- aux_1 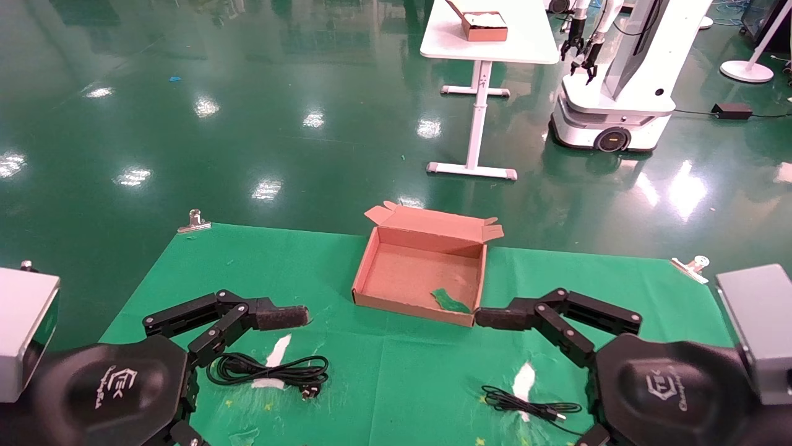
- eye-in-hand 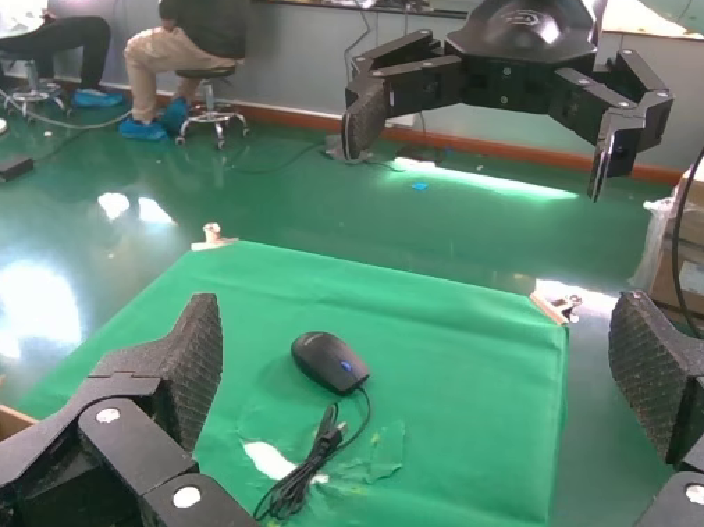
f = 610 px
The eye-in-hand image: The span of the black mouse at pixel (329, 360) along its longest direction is 9.6cm.
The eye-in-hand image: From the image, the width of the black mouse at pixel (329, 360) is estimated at 6.1cm.
